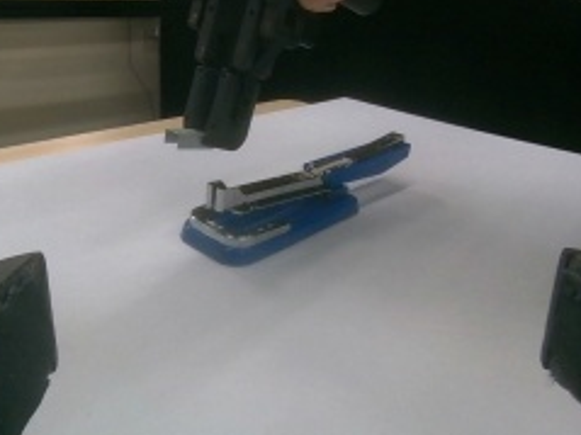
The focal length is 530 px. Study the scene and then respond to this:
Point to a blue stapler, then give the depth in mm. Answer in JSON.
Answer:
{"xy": [295, 202], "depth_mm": 354}

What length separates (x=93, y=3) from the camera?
1.487 m

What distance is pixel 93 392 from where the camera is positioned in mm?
201

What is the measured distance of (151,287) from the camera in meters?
0.272

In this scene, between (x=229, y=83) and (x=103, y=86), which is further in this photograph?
(x=103, y=86)

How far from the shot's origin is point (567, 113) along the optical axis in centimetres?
80.3

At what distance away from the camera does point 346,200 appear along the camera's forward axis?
1.260 feet

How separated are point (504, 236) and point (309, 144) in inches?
8.52

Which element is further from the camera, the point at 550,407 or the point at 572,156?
the point at 572,156

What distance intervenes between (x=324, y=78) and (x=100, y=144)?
708mm

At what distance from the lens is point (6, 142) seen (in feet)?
4.767

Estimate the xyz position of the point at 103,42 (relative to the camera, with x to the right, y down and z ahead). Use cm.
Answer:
(-56.9, -53.0, 156.6)

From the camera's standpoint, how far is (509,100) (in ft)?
2.778

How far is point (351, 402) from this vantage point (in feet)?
0.705

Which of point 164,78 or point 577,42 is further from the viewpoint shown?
point 164,78

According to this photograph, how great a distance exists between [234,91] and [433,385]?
0.173 meters

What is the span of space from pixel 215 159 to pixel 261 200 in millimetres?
148

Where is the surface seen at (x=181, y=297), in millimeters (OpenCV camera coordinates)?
(-57, 42, 268)
